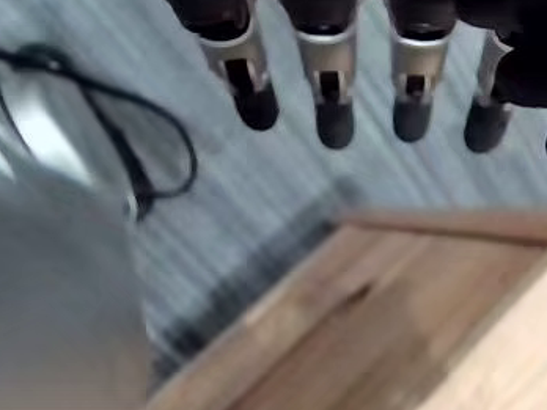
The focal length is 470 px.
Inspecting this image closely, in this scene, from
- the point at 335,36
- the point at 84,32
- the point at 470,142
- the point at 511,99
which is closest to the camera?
the point at 511,99

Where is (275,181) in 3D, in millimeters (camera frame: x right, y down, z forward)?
(5, -33, 680)

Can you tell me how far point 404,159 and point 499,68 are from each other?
66.4cm

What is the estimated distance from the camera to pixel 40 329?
16.4 centimetres

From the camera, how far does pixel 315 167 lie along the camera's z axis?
2.270 ft

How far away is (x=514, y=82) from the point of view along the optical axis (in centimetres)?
7.3

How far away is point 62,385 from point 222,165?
1.688 ft

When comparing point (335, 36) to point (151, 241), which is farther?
point (151, 241)

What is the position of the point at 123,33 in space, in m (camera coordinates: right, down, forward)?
(-0.172, -0.201, 0.635)

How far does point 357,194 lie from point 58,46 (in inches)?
15.94

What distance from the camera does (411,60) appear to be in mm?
151

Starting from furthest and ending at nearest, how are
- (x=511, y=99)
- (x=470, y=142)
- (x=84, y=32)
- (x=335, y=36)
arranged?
(x=84, y=32) > (x=470, y=142) > (x=335, y=36) > (x=511, y=99)

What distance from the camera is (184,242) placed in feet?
2.134

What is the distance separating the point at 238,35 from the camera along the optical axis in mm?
135

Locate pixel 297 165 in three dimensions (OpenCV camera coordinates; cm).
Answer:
(3.6, -5.6, 68.7)

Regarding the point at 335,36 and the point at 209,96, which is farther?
the point at 209,96

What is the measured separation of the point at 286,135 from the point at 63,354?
0.544 meters

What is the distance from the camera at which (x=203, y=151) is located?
2.157 ft

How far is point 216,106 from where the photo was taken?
0.662m

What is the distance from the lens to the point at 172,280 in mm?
645

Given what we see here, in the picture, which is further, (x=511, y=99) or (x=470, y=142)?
(x=470, y=142)

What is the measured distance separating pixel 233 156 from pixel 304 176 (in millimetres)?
101

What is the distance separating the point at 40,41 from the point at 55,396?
21.77 inches
